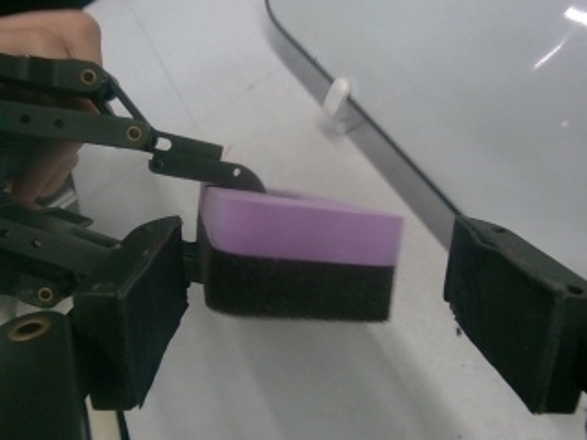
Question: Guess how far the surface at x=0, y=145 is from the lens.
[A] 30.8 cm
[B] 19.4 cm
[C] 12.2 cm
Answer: [C]

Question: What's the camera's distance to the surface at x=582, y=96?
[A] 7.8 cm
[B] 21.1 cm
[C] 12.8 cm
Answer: [B]

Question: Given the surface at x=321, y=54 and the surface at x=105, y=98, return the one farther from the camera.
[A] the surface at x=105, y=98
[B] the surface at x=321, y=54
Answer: [B]

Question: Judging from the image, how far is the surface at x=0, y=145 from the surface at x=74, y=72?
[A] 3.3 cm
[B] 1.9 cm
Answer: [A]

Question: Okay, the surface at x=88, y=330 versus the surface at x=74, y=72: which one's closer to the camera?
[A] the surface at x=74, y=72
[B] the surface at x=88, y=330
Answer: [B]

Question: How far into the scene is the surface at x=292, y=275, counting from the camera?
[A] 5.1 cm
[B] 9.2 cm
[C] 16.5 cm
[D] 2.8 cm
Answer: [B]

